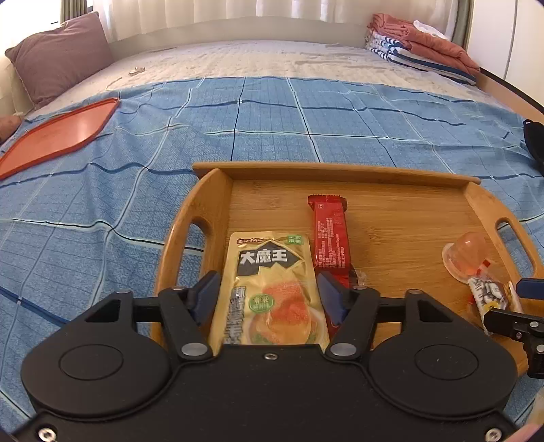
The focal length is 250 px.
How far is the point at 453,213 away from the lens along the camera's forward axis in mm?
240

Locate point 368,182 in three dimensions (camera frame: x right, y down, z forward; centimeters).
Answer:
(10.7, -3.5, 26.6)

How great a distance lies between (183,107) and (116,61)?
1192 mm

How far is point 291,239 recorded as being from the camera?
203 millimetres

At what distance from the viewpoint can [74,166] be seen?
30.2 cm

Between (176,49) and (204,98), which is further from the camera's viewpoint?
(176,49)

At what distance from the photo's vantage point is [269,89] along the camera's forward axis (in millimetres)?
504

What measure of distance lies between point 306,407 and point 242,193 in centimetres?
22.1

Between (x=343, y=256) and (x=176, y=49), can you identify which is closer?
(x=343, y=256)

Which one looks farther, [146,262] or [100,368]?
[146,262]

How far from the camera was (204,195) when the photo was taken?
215mm

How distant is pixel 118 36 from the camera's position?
102.5cm

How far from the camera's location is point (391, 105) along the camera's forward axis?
474 mm

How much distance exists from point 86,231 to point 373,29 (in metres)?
1.597

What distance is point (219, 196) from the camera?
233mm

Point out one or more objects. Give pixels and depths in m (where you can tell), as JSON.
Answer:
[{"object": "blue checked blanket", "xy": [102, 204], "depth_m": 0.240}, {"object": "orange lid", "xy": [58, 136]}, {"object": "yellow snack pouch", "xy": [269, 289], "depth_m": 0.174}, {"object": "red wrapped bar", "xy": [332, 238], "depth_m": 0.194}]

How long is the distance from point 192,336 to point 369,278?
0.522 feet

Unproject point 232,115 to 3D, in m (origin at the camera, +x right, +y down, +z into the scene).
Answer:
(-0.064, -0.165, 0.399)
